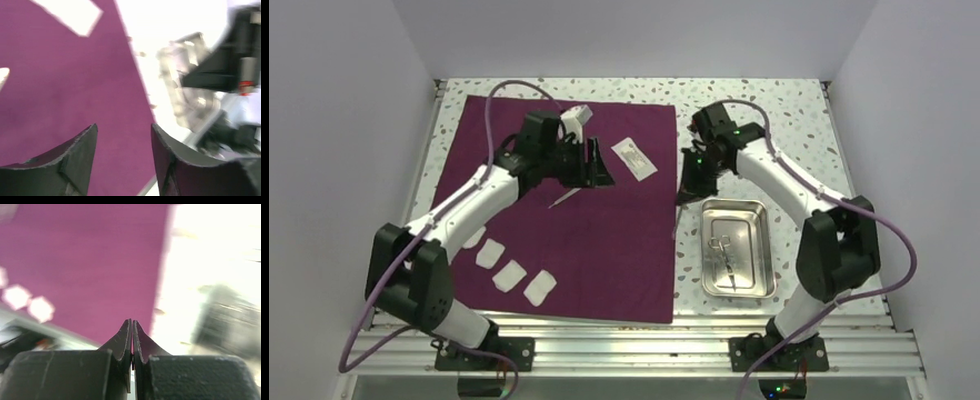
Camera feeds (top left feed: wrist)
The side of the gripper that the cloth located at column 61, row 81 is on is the left.
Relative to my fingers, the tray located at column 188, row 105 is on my right.
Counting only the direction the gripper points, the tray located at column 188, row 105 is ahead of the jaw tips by 211 mm.
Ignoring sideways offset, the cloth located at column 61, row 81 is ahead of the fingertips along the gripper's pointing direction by 111 mm.
